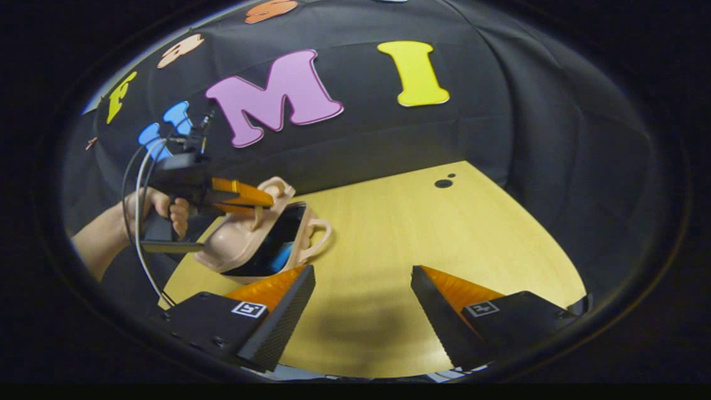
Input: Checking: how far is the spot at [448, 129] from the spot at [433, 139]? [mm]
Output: A straight line from the spot at [448, 129] to the spot at [433, 139] would be 70 mm long.
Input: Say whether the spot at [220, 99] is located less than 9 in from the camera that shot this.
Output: no
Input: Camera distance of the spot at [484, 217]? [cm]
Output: Measured from the camera, the spot at [484, 217] is 36.3 cm away.
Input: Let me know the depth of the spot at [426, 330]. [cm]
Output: The z-distance from the camera to the spot at [426, 330] is 19.7 cm.
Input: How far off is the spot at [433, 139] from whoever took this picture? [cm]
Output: The camera sees the spot at [433, 139] at a depth of 56.0 cm.
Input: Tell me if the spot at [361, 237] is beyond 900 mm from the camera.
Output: no
